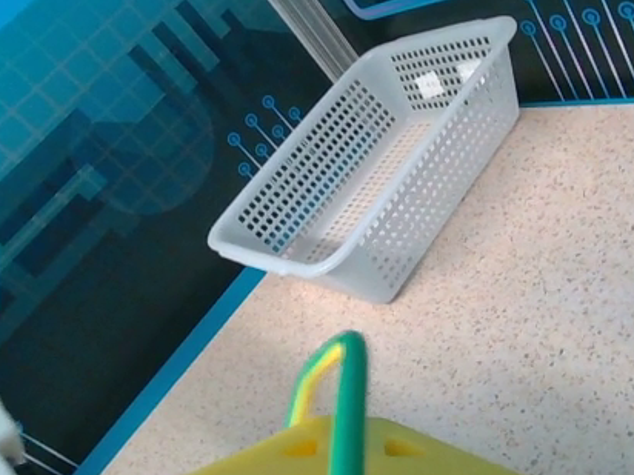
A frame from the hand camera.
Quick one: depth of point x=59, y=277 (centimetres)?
73.2 cm

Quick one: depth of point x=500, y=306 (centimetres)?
49.4 cm

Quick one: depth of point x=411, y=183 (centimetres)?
54.0 cm

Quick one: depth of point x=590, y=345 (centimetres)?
41.8 cm

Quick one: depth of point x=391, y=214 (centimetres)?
53.3 cm

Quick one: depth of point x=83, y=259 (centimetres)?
74.3 cm

